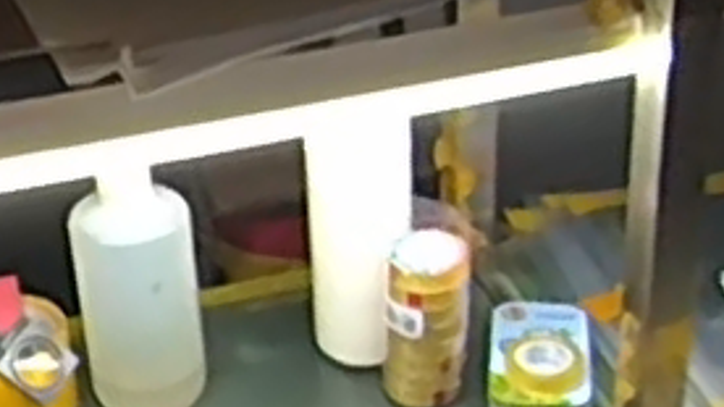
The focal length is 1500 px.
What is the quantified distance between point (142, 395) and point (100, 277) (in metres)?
0.086

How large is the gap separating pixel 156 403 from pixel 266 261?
5.67 inches

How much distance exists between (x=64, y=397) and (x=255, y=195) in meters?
0.195

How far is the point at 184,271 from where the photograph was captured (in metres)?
0.924

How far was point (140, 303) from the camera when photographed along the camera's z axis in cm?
91.4

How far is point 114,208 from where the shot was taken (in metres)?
0.890

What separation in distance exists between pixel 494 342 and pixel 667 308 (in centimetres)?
14.4

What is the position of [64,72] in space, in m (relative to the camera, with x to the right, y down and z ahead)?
(-0.139, -0.062, 0.697)

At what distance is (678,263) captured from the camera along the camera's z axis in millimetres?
1078

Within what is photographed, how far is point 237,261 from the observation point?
104.8 cm

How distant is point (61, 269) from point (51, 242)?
0.078 ft

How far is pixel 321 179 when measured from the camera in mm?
968

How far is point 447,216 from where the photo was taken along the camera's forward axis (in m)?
0.975

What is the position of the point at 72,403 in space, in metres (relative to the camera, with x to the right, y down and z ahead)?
(-0.182, 0.125, 0.931)

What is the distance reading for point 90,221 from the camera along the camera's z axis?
0.893 m

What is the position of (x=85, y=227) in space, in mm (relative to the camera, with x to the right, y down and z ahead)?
(-166, 14, 893)

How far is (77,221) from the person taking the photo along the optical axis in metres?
0.895

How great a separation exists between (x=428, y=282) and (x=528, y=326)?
0.114m
